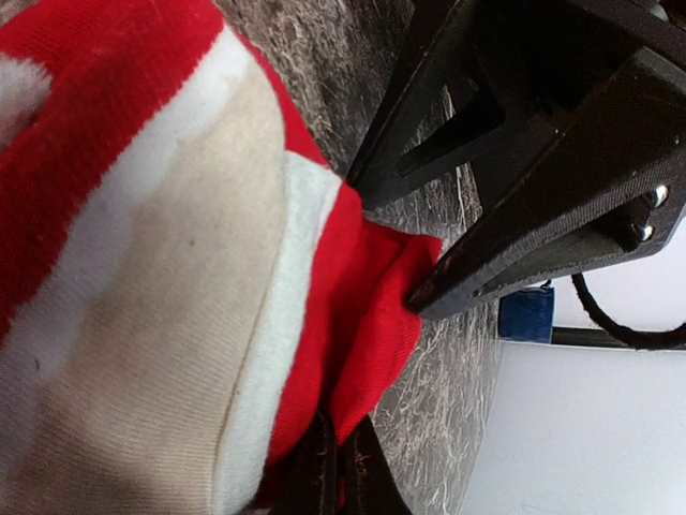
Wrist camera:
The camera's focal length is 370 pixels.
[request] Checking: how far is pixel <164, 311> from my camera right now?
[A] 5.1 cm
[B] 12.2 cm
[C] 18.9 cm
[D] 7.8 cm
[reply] [A] 5.1 cm
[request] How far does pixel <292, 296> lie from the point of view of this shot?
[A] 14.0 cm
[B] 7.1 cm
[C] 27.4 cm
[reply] [B] 7.1 cm
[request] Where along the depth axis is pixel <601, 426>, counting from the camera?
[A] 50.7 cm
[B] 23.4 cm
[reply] [A] 50.7 cm
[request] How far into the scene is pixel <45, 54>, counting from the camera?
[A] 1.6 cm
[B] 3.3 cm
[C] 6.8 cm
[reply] [B] 3.3 cm
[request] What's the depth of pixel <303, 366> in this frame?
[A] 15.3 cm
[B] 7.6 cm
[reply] [B] 7.6 cm
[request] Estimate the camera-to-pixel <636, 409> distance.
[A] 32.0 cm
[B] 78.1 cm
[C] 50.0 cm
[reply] [C] 50.0 cm
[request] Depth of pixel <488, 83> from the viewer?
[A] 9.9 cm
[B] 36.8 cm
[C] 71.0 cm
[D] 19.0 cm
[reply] [A] 9.9 cm
